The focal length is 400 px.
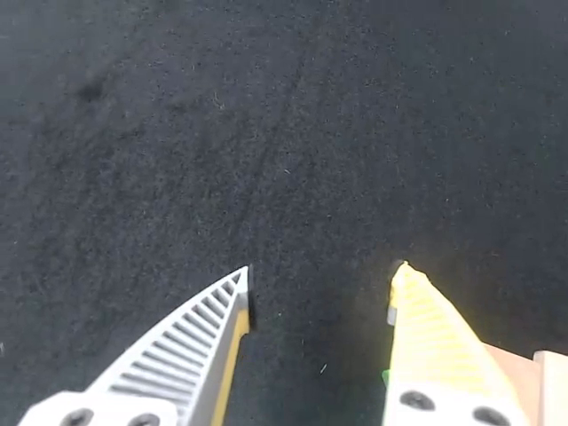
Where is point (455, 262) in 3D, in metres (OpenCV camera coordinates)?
(0.084, 0.025, 0.187)

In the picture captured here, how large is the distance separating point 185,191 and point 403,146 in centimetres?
11.4

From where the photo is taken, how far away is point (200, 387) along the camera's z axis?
8.1 cm

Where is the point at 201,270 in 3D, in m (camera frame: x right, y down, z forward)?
(-0.032, 0.027, 0.178)

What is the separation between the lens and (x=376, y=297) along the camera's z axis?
17.8 cm

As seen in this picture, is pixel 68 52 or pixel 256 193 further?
pixel 68 52

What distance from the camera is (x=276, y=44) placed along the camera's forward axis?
0.232m

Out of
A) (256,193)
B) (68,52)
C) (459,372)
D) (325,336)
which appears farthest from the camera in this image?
(68,52)

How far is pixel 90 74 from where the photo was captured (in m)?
0.214

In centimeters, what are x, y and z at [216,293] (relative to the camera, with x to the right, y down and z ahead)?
(-1.6, 2.4, 11.2)

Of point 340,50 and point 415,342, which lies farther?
point 340,50

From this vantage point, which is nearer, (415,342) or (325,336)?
(415,342)

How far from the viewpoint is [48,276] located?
0.172 m

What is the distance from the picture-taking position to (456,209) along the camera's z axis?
0.198 metres

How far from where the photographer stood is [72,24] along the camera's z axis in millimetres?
227

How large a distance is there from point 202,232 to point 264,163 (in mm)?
46

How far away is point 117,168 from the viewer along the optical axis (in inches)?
7.64

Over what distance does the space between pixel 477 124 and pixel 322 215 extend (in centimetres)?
10.3

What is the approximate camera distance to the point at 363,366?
16.6cm

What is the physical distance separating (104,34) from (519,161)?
234 millimetres

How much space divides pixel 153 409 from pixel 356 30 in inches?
9.10

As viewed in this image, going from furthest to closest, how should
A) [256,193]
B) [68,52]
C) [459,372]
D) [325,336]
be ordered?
[68,52], [256,193], [325,336], [459,372]
